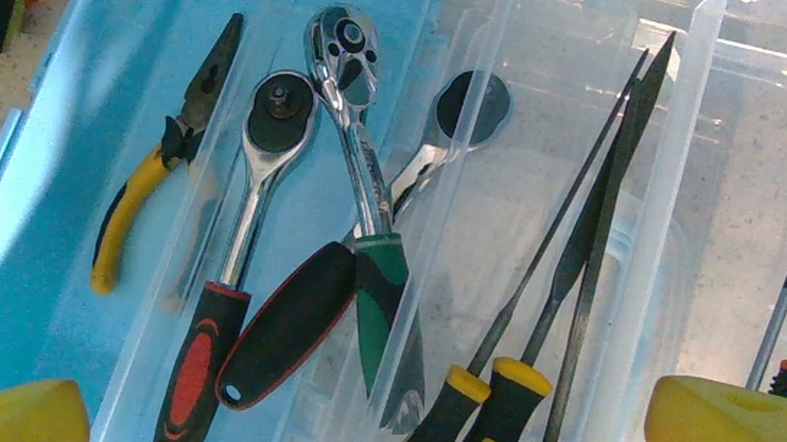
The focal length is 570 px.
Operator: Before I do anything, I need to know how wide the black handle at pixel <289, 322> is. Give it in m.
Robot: About 0.024m
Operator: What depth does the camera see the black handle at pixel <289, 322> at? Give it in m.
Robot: About 0.195m
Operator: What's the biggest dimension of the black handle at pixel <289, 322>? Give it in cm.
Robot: About 6.8cm
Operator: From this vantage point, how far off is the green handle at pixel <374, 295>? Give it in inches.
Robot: About 7.3in
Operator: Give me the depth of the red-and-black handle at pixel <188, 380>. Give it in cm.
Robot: About 19.4cm
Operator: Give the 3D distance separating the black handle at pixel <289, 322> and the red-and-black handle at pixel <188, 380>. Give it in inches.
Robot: About 1.6in
